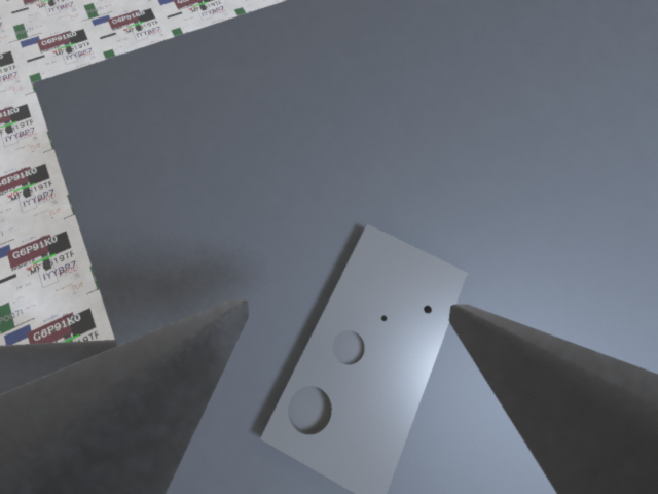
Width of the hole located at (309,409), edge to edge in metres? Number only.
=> 0.034
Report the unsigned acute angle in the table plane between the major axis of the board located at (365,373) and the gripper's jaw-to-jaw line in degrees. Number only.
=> 64
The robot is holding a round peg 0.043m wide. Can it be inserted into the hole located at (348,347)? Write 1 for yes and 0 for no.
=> 0
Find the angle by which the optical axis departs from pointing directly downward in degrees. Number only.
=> 16
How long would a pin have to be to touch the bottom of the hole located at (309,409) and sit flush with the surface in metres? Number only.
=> 0.009
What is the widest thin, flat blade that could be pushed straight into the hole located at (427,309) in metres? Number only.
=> 0.007
